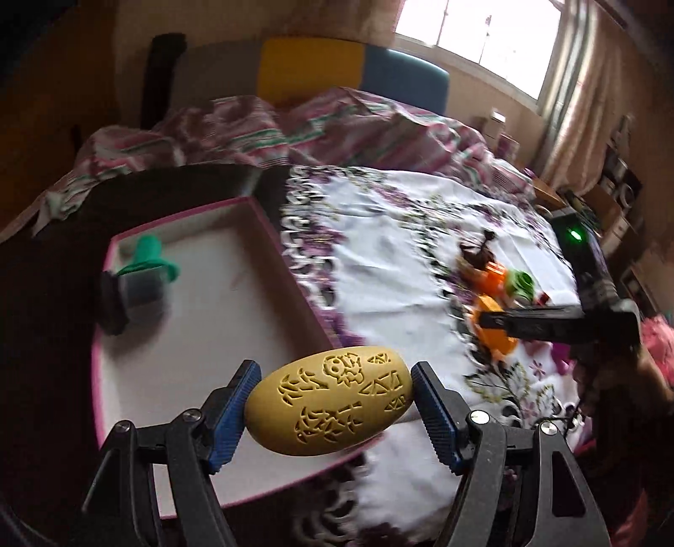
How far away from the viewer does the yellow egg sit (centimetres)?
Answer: 8.7 cm
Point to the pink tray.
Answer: (x=291, y=281)
